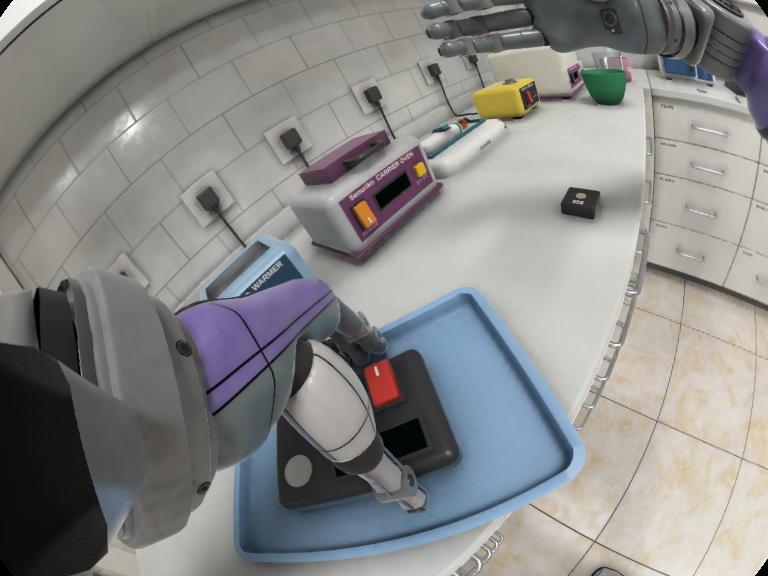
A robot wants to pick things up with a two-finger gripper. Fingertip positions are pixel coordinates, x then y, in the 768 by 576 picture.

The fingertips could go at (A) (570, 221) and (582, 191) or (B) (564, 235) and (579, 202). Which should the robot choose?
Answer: A

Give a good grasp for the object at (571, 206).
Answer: [[558, 203], [605, 207]]

